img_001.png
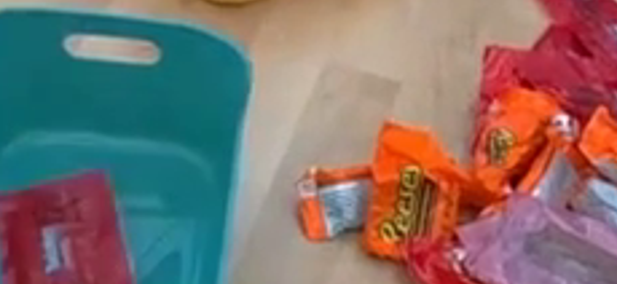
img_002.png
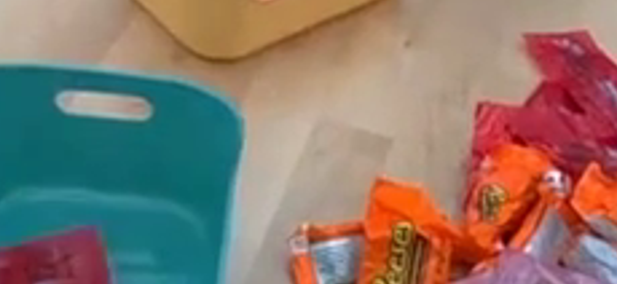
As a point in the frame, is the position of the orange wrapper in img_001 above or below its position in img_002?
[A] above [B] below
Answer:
[A]
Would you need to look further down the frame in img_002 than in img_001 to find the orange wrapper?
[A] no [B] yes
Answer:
[B]
